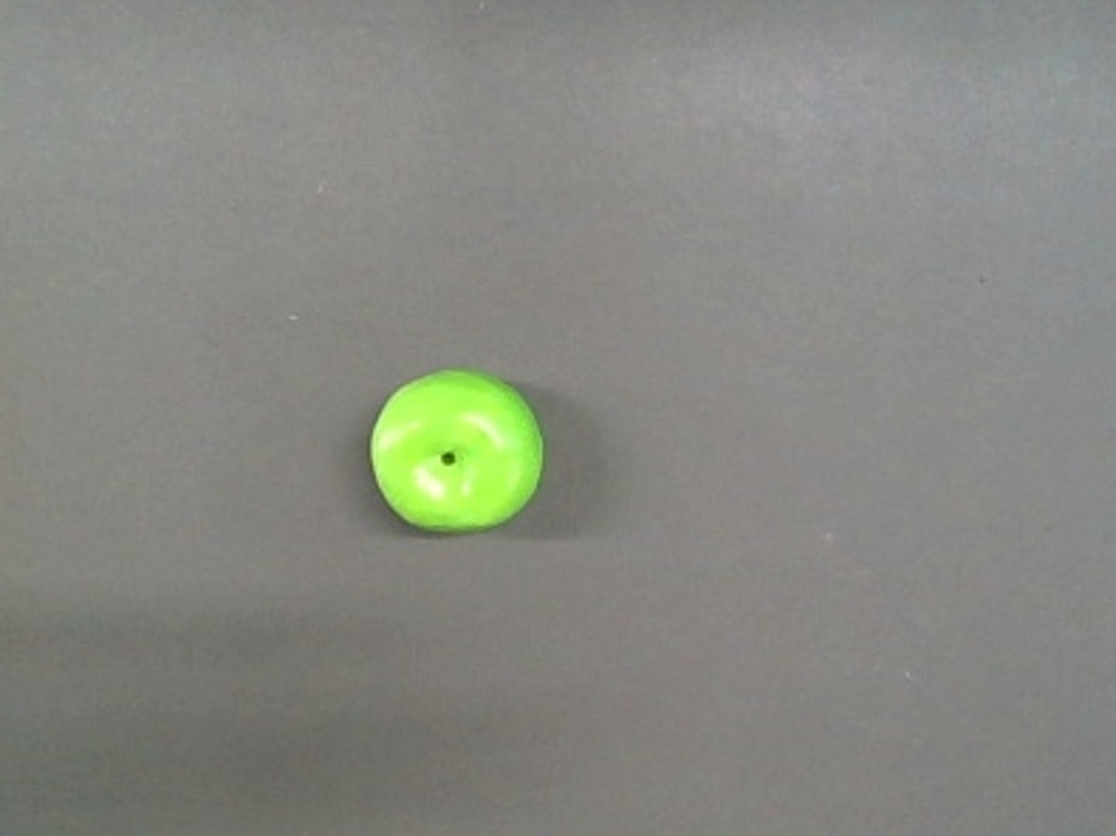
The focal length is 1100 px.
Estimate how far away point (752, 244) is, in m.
0.531
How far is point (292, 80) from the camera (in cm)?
52.0
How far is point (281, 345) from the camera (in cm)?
54.7
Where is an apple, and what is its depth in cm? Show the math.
Position in the image: (459, 439)
Opposite edges: (371, 451), (541, 451)
Span in the image = 541 - 371 = 170 px
Real span ≈ 7.7 cm
Distance from the camera = focal length · real span / span in the image = 1100 · 7.7 / 170 = 49.8 cm
